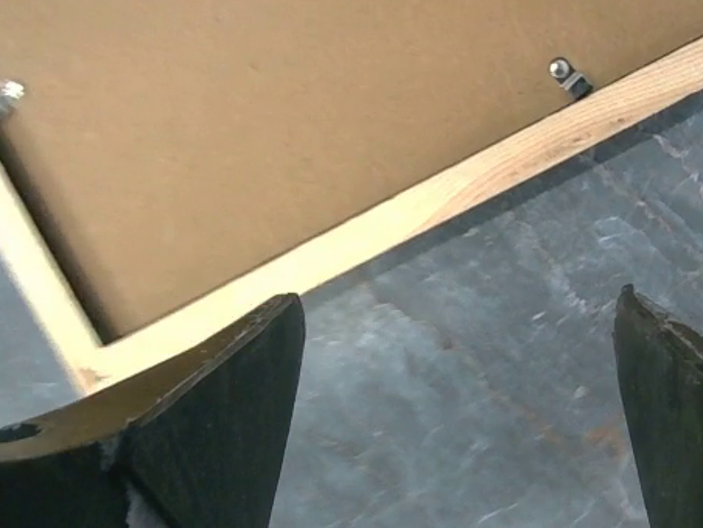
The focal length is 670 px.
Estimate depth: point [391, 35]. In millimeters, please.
228 millimeters.

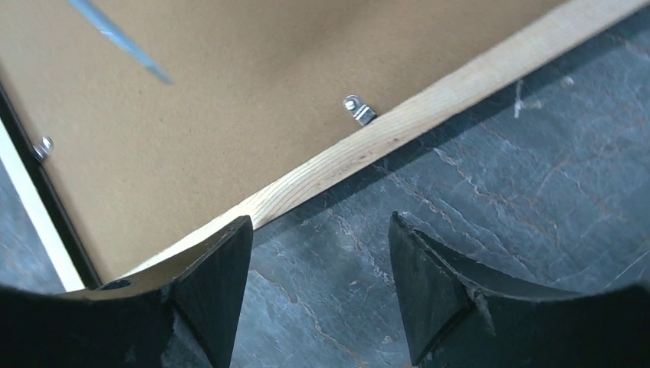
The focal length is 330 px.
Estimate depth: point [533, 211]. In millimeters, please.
144 millimeters.

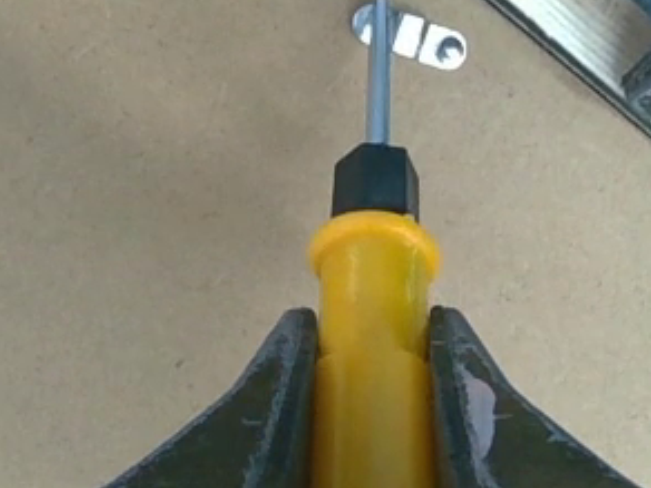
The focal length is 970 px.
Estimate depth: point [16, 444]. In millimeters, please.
195 millimeters.

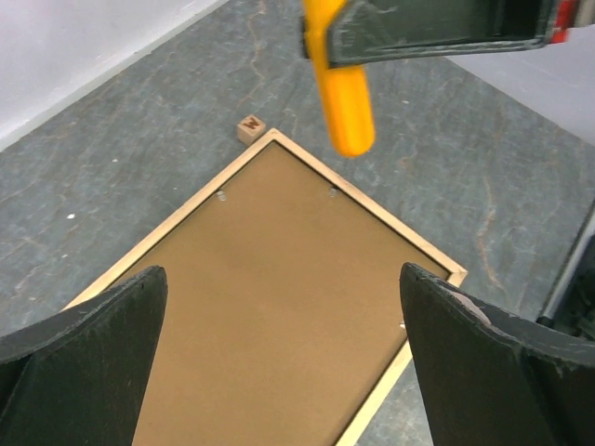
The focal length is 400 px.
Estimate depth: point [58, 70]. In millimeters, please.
569 millimeters.

